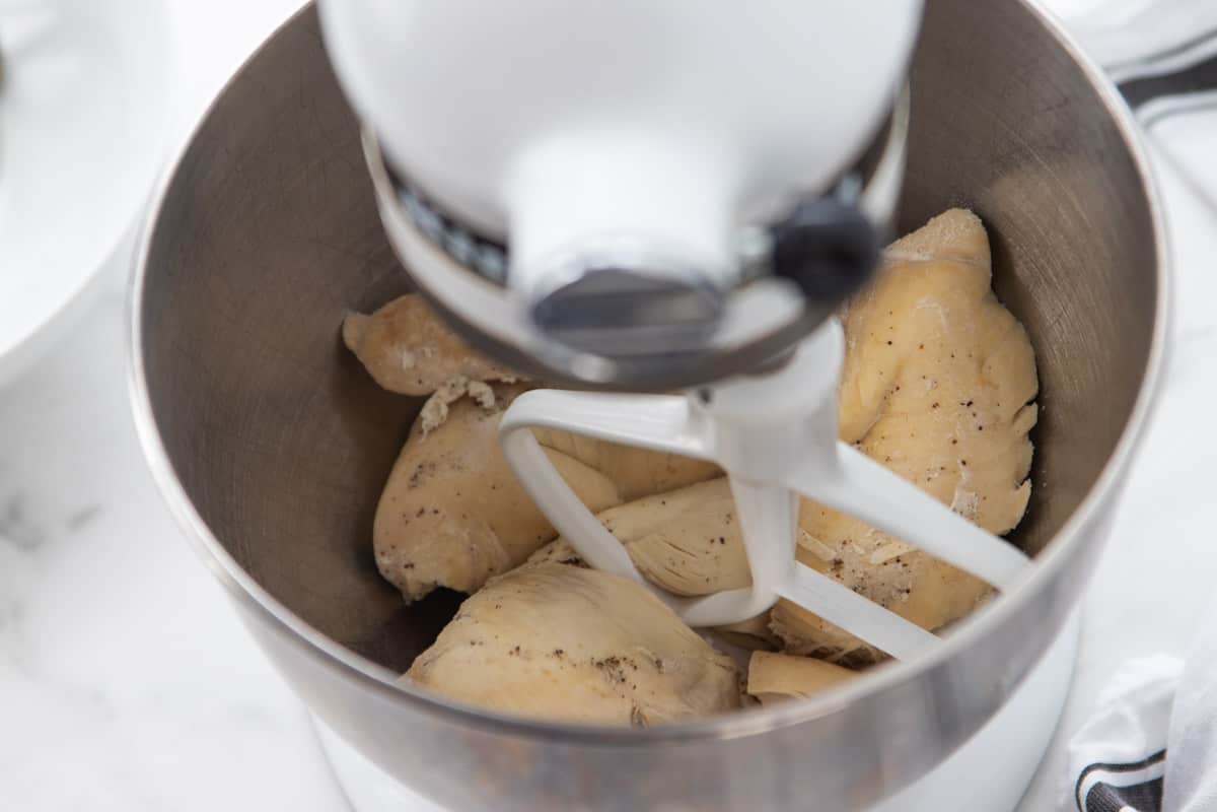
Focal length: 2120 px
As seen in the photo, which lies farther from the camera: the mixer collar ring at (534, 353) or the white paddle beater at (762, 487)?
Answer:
The white paddle beater
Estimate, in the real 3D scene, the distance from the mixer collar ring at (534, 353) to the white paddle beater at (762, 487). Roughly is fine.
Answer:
Roughly 11 centimeters
